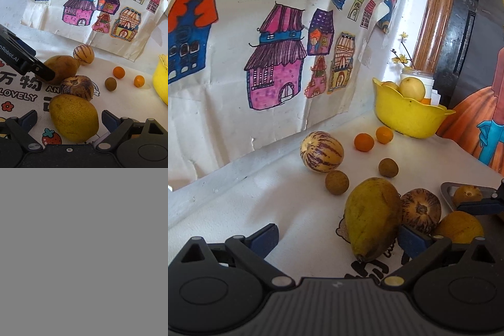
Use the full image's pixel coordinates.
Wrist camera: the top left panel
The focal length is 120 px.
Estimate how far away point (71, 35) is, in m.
0.300
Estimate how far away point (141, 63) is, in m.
0.370
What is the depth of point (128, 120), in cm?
8.5
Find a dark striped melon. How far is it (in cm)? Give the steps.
Location: (76, 88)
Edges: (61, 82), (94, 90)
Size in pixels = sqrt((94 - 61)**2 + (90 - 82)**2) = 34 px
Actual size ~ 5.1 cm
Distance = focal length * actual size / size in pixels = 120 * 5.1 / 34 = 18.0 cm
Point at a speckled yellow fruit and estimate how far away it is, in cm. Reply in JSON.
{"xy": [74, 118], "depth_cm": 11.1}
